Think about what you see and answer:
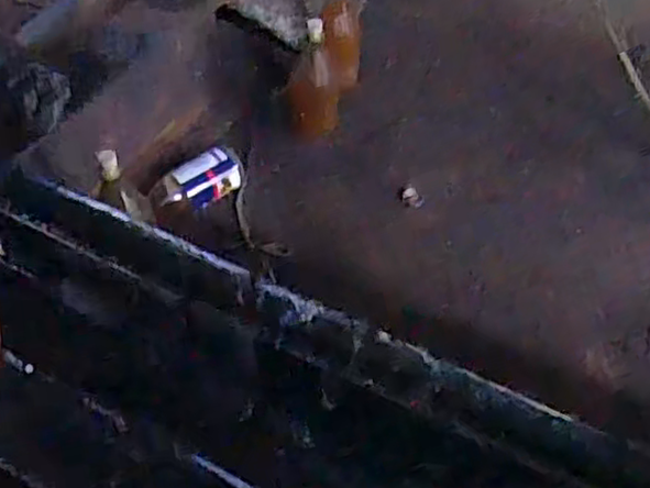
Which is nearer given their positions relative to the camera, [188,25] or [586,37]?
[188,25]

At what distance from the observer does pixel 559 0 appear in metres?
1.359

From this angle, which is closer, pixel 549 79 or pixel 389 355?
pixel 389 355

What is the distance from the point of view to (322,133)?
1117 mm

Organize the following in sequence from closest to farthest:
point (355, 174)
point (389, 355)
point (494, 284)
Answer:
point (389, 355)
point (494, 284)
point (355, 174)

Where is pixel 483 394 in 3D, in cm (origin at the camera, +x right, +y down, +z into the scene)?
(10.2, 9.7, 50.5)

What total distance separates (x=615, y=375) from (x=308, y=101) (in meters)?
0.554

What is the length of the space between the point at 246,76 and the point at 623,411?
2.207ft

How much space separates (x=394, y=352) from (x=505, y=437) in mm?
90

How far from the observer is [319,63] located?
105.4 cm

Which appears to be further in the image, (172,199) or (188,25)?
(188,25)

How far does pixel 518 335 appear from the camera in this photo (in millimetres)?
937

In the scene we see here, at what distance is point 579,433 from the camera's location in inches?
19.79

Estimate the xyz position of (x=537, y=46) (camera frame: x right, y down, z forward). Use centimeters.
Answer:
(36.3, -33.9, 135.1)

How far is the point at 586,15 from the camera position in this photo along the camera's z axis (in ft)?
4.370

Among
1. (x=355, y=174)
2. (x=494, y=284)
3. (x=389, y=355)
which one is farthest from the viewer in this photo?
(x=355, y=174)

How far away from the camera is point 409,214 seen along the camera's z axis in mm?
1060

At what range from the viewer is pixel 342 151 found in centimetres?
111.0

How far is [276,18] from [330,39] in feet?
0.484

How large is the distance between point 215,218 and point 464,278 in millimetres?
333

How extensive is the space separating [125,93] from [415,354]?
0.626 m

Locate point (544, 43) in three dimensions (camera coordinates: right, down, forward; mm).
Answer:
(373, -342, 1340)

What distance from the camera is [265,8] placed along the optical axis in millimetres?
1228
